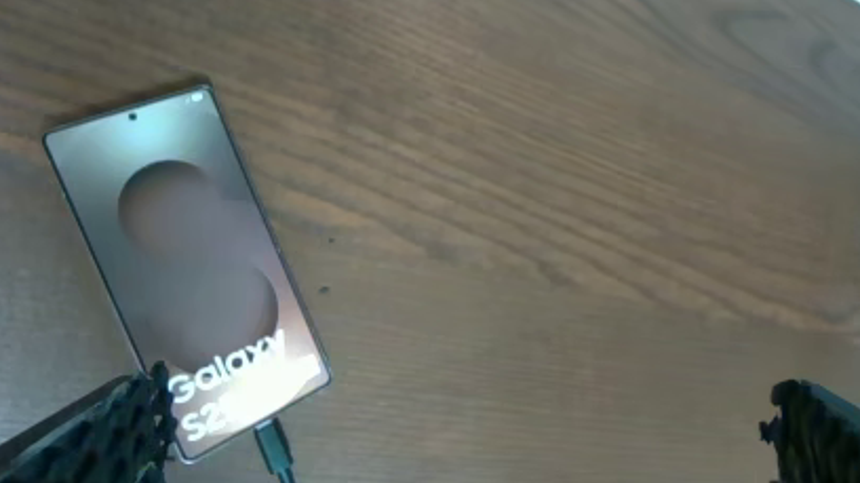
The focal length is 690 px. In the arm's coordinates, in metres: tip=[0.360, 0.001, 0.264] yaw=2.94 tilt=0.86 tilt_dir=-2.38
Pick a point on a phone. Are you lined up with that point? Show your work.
Phone: at (157, 184)
Spot straight below the gripper: (166, 350)
Offset right in the picture ≈ -0.012 m
Offset up in the picture ≈ 0.075 m
Picture right, in the arm's axes = (cos(yaw), sin(yaw)) = (cos(2.94), sin(2.94)) = (-0.980, 0.200)
Picture up, in the arm's axes = (-sin(yaw), cos(yaw)) = (-0.200, -0.980)
Move = offset right × picture right + offset up × picture up = -0.012 × (-0.980, 0.200) + 0.075 × (-0.200, -0.980) = (-0.003, -0.076) m
Target = tip + move = (0.360, 0.001) + (-0.003, -0.076) = (0.357, -0.075) m
Distance to move = √((-0.003)² + (-0.076)²) = 0.076 m
Lined up (within 0.02 m)? 0.076 ≥ 0.02, so no
